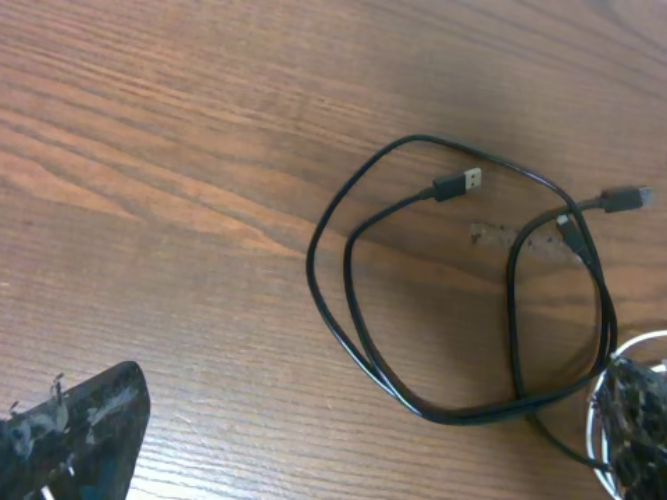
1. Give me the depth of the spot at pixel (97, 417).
7.8cm
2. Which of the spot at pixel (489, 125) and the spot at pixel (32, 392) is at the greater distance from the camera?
the spot at pixel (489, 125)
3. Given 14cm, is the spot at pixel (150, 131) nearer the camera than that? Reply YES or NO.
NO
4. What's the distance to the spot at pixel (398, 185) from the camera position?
29.9cm
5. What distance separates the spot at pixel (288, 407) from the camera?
25.9cm
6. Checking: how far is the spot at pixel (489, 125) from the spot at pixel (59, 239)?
28.7cm
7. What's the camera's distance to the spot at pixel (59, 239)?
27.1cm
